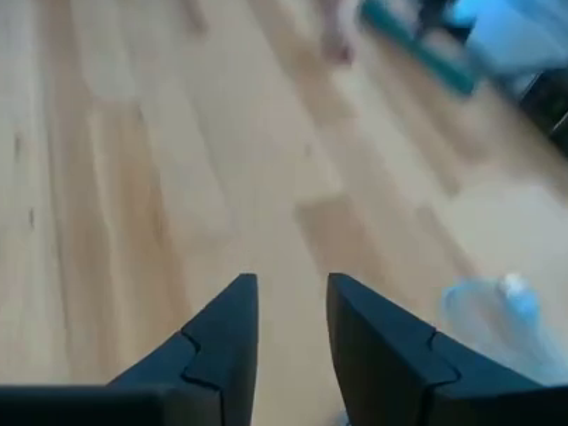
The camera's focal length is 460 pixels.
The spot at <144, 329> lies at roughly 27.4 centimetres from the camera.
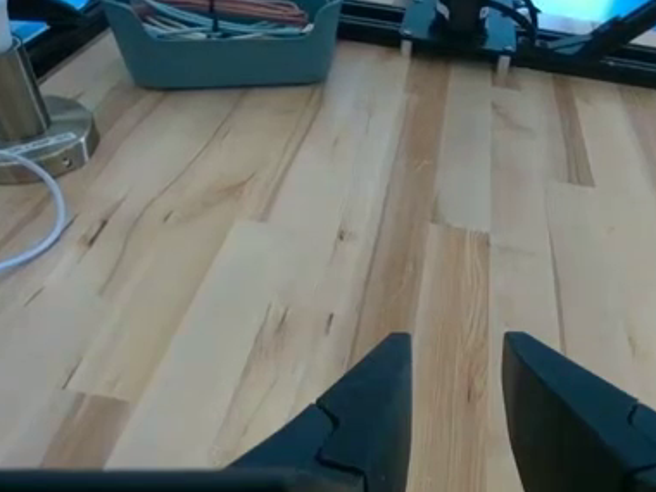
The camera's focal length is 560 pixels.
The spot at <2, 52> lies at roughly 43.1 centimetres from the camera.
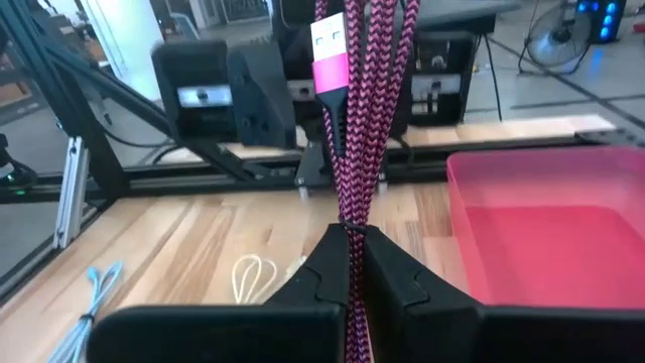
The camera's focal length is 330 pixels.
The spot at <137, 284> lies at roughly 34.1 centimetres from the camera.
